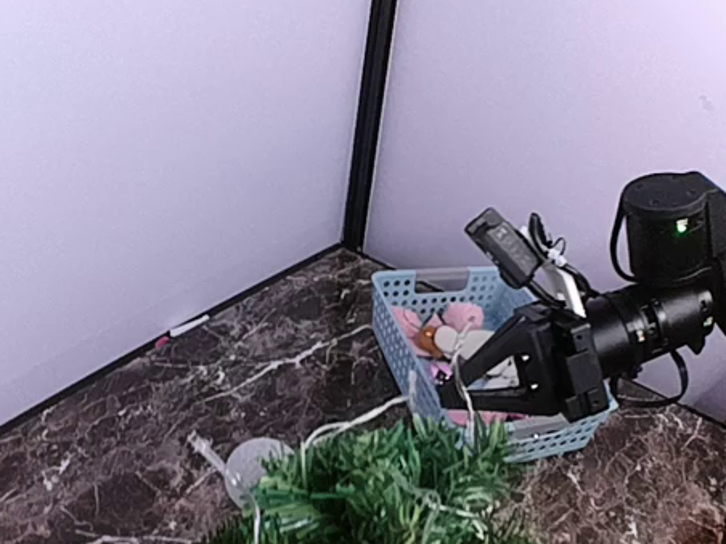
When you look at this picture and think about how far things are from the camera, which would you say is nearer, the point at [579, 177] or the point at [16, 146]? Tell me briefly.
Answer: Pretty sure it's the point at [16, 146].
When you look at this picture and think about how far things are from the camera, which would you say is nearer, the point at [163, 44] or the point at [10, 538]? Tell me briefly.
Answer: Pretty sure it's the point at [10, 538].
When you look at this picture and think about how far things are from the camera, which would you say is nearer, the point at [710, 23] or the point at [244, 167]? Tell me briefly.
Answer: Pretty sure it's the point at [710, 23].
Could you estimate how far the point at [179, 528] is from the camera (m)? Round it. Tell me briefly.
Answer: Roughly 0.45 metres.
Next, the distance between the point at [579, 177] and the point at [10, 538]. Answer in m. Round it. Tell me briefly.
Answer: Straight line: 0.82 metres.
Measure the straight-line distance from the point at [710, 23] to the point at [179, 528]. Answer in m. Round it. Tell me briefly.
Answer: About 0.83 metres, straight-line.
